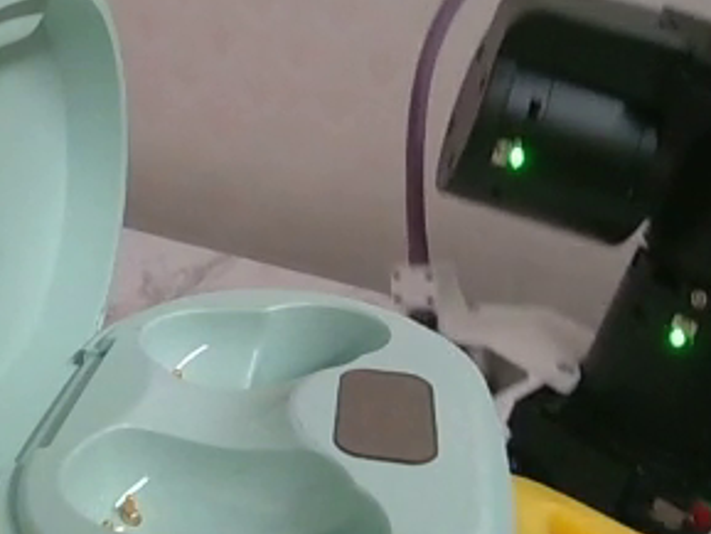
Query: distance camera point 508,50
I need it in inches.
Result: roughly 11.1 in
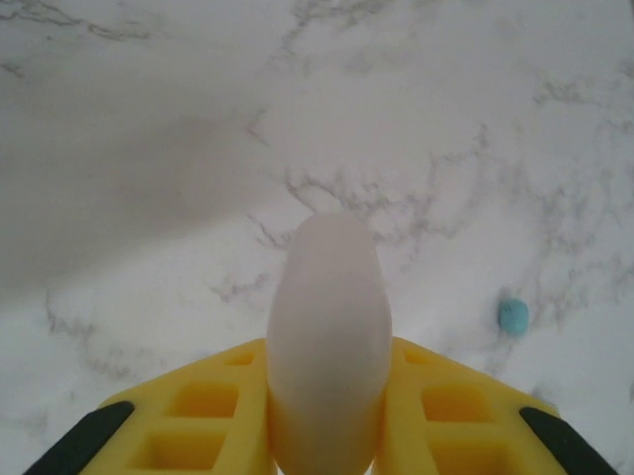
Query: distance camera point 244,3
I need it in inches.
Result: roughly 6.8 in
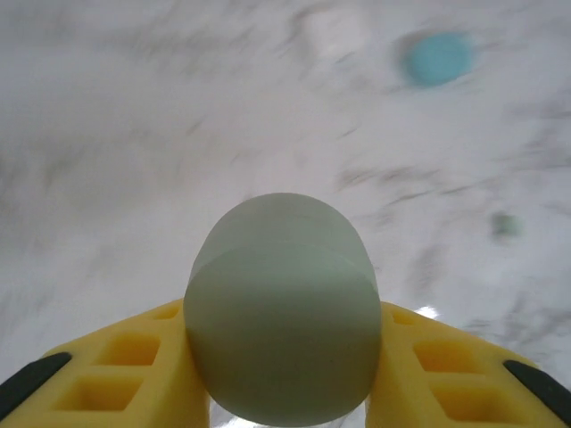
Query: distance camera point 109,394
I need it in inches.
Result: roughly 2.1 in
